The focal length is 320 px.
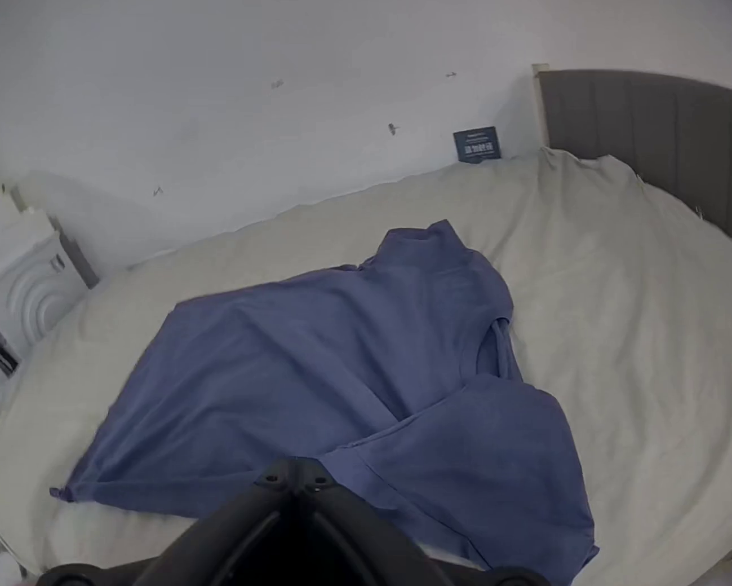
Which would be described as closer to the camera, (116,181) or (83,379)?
(83,379)

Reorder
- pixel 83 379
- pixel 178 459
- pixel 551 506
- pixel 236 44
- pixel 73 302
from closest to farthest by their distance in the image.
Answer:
pixel 551 506, pixel 178 459, pixel 83 379, pixel 236 44, pixel 73 302

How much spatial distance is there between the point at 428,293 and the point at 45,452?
0.708m

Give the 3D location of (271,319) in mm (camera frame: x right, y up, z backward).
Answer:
(-144, -40, -475)

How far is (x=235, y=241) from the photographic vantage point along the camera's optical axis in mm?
947

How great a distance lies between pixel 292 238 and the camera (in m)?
0.812

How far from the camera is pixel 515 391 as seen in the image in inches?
11.17

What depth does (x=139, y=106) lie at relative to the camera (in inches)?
36.24

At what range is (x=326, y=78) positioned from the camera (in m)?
0.979

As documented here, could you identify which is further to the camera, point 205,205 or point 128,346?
point 205,205

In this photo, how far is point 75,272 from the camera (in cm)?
110.5

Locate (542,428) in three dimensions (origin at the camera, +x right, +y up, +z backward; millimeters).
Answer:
(158, -110, -237)

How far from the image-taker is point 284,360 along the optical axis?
1.316ft

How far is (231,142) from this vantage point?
1065 mm

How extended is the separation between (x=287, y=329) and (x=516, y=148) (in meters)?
1.183

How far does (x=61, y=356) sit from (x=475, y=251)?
40.95 inches

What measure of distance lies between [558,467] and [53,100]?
6.347 ft

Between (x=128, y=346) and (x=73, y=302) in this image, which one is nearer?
(x=128, y=346)

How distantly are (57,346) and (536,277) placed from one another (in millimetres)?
1234

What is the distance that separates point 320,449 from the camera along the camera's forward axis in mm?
287

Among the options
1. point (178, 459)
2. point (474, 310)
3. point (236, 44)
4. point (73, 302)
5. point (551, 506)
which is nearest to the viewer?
point (551, 506)

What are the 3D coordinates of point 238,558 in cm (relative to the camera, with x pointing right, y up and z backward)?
(-2.5, -5.8, -4.9)

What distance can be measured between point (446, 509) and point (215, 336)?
1.396 ft
